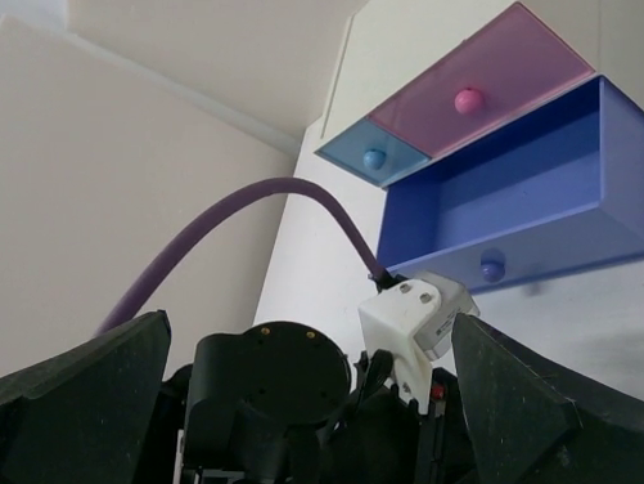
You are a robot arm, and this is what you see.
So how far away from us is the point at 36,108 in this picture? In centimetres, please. Roughly 83.7 cm.
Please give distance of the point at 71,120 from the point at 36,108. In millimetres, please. Roughly 53 mm.
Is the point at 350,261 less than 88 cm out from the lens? Yes.
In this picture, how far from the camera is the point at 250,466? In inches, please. Roughly 8.8 in.
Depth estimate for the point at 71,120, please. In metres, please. Roughly 0.861 m.
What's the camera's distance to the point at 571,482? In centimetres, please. Roughly 7.4 cm.
